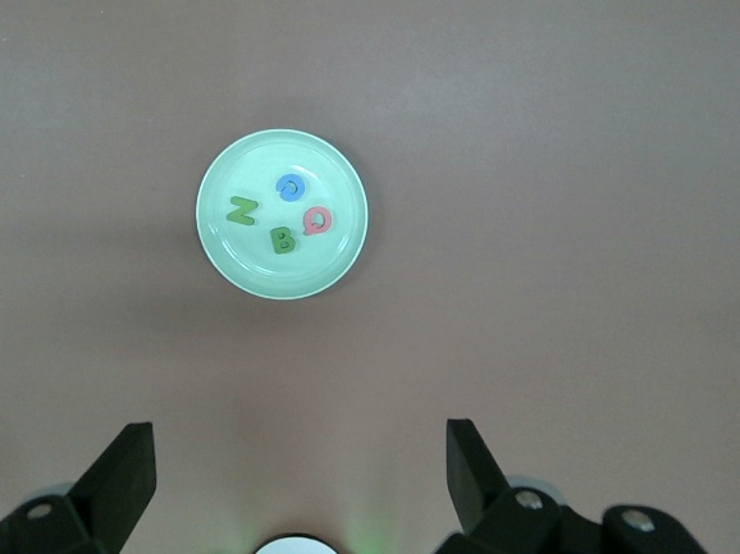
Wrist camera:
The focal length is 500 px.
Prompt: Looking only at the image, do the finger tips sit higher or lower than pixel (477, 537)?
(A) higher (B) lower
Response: (A)

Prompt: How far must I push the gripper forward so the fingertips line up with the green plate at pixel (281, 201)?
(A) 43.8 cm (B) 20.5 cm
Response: (A)

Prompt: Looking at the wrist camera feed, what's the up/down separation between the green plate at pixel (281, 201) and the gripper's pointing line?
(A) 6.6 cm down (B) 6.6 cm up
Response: (B)

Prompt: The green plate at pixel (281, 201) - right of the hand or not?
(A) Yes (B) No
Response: (B)

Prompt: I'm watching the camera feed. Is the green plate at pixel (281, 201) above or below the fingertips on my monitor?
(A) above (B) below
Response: (A)

